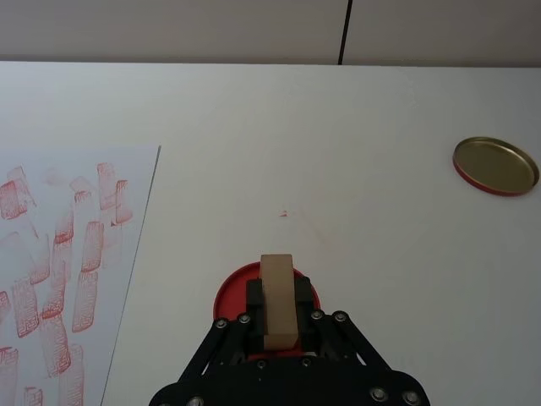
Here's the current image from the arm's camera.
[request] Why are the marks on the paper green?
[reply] The marks on the paper are red, not green.
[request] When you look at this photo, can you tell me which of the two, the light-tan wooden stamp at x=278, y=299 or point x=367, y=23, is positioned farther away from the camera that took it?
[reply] Between the light-tan wooden stamp at x=278, y=299 and point x=367, y=23, the more distant from the lens is point x=367, y=23.
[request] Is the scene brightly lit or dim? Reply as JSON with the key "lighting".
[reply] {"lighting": "dim"}
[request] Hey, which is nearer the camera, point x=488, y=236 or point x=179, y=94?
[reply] Depth-wise, of point x=488, y=236 and point x=179, y=94, the nearer is point x=488, y=236.
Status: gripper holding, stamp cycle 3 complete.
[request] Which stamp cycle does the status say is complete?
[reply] Cycle 3
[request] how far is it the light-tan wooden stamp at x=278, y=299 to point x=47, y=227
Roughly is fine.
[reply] As the crow flies, the light-tan wooden stamp at x=278, y=299 to point x=47, y=227 is 19 cm.
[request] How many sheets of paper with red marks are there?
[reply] One sheet
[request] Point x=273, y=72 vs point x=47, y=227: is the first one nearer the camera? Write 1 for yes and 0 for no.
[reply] 0
